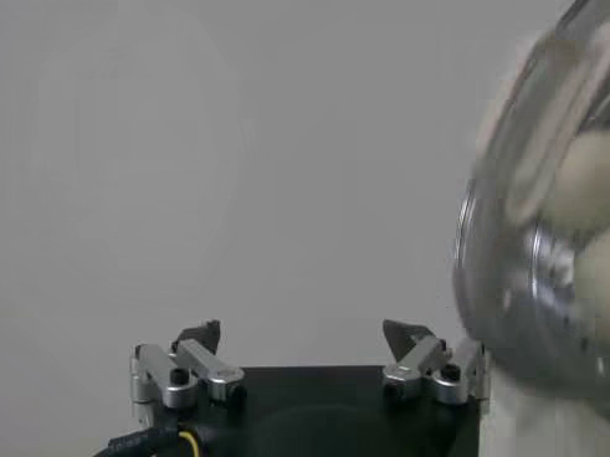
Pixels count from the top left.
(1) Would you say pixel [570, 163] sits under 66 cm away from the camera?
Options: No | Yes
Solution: Yes
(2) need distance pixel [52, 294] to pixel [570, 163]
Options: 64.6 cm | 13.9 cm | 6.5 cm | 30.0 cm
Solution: 64.6 cm
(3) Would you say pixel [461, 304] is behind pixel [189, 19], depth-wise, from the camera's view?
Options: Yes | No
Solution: No
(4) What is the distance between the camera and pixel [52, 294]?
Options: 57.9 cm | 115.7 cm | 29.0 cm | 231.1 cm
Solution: 57.9 cm
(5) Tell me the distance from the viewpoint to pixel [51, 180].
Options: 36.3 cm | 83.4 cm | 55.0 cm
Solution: 55.0 cm
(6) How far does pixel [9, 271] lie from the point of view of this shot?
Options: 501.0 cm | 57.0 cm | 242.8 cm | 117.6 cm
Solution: 57.0 cm
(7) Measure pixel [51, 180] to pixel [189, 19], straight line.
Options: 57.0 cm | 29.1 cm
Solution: 29.1 cm
